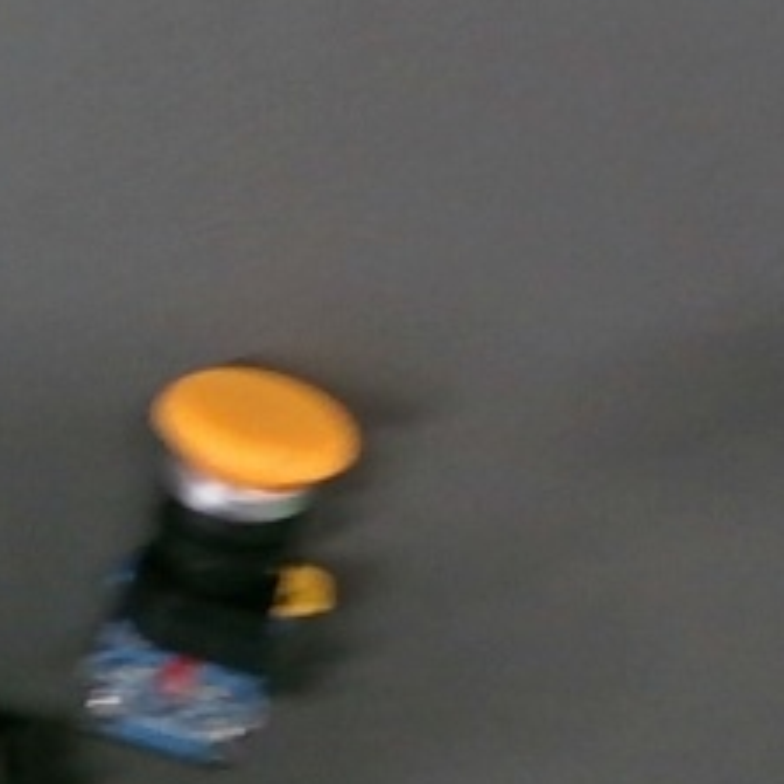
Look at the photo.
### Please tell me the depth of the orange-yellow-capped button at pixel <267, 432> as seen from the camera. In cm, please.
27.4 cm.

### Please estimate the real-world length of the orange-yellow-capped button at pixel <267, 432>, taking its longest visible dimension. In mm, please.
42 mm.

